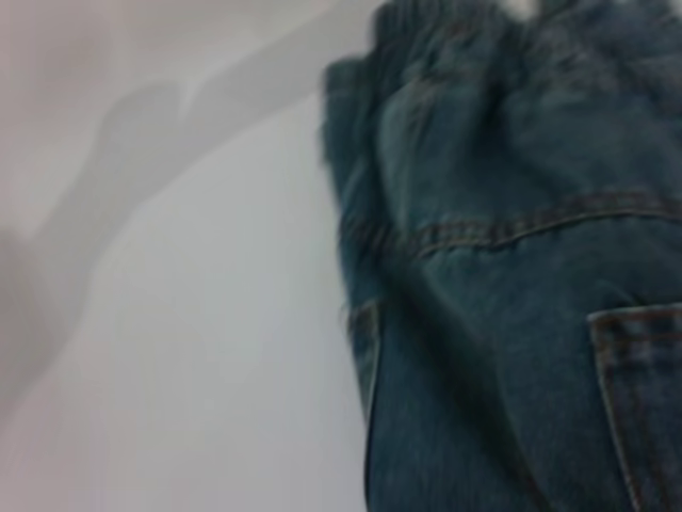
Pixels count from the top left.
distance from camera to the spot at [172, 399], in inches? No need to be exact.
12 inches.
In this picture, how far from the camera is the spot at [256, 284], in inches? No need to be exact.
13 inches.
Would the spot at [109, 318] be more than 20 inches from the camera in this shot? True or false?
False.
